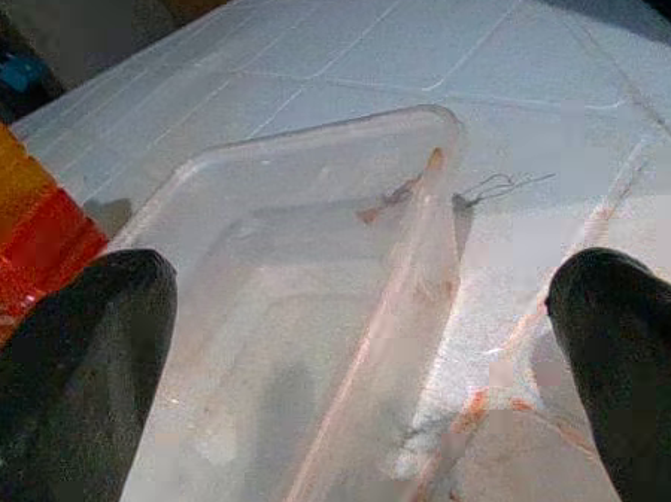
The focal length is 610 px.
Estimate depth: pixel x=252, y=438. Answer in cm.
Answer: about 16.3 centimeters
How far is pixel x=240, y=251 from me, looking through this camera in cm?
Answer: about 23.9 centimeters
What distance is pixel x=533, y=100 from the camera at in cm?
Answer: about 22.1 centimeters
I'd like to know which is nearer the camera: pixel x=236, y=322 or pixel x=67, y=461.
Answer: pixel x=67, y=461
How much distance lies between pixel x=236, y=322 and pixel x=67, y=461, point to point in cm?
Answer: about 14.2 centimeters
